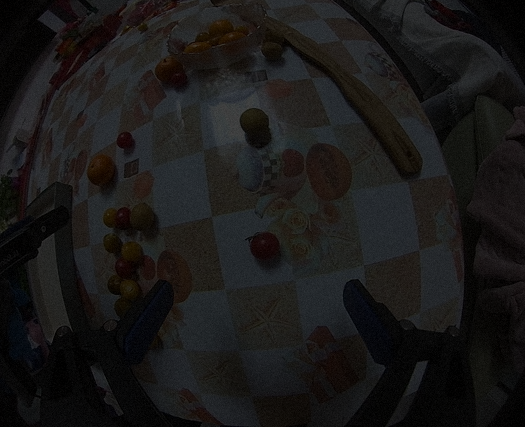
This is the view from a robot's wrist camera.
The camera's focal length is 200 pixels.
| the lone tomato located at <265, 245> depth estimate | 15 centimeters |
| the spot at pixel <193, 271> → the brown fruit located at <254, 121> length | 15 centimeters |
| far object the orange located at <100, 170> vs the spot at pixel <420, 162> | The orange located at <100, 170> |
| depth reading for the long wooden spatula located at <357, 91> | 15 centimeters |
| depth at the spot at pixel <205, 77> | 19 centimeters |
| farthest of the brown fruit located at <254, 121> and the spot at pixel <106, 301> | The spot at pixel <106, 301> |
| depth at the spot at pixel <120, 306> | 17 centimeters |
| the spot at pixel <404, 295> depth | 15 centimeters |
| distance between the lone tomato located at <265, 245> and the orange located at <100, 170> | 20 centimeters |
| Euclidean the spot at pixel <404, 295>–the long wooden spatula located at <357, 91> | 20 centimeters |
